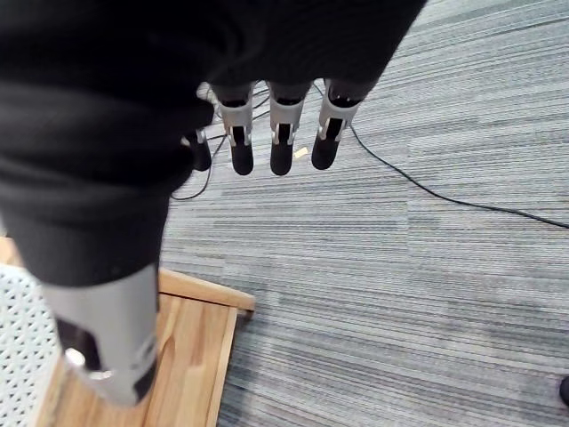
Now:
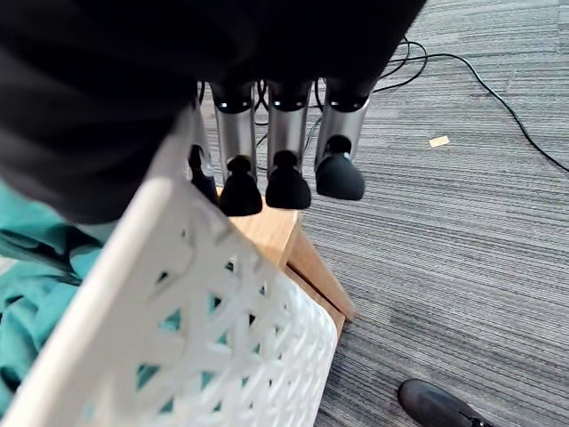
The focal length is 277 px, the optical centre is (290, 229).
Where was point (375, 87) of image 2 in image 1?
on the gripper
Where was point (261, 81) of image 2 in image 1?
on the gripper
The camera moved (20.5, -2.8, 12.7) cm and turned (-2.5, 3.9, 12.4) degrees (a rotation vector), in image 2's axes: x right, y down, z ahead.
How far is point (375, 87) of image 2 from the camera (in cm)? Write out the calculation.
Same point in image 1: it moves with the camera, so can't triangulate
Depth by eye ≈ 5.5 cm
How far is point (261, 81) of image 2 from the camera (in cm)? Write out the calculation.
Same point in image 1: it moves with the camera, so can't triangulate
Depth by eye ≈ 6.6 cm
